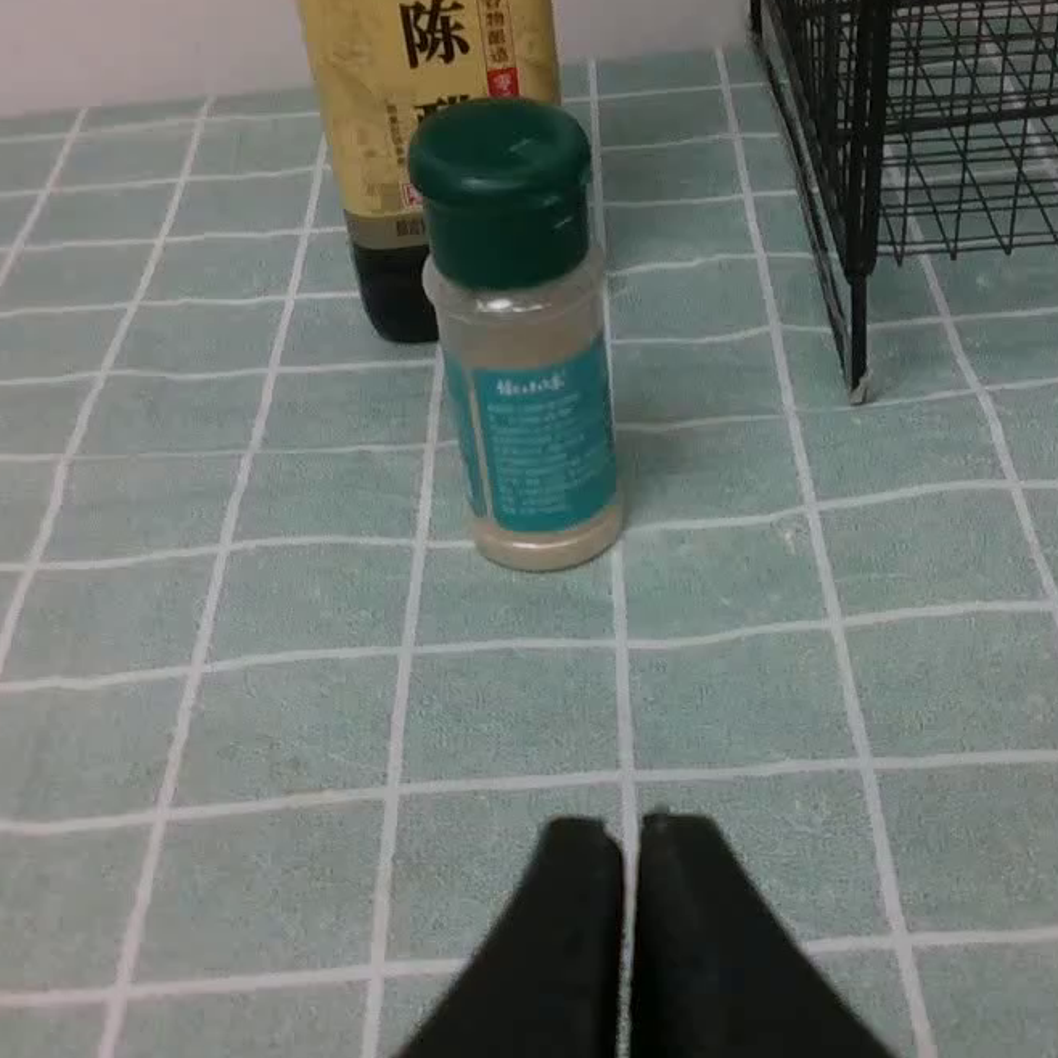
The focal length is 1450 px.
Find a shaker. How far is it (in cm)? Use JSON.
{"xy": [524, 335], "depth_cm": 29.9}
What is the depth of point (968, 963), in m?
0.260
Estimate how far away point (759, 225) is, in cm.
45.6
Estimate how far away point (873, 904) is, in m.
0.270
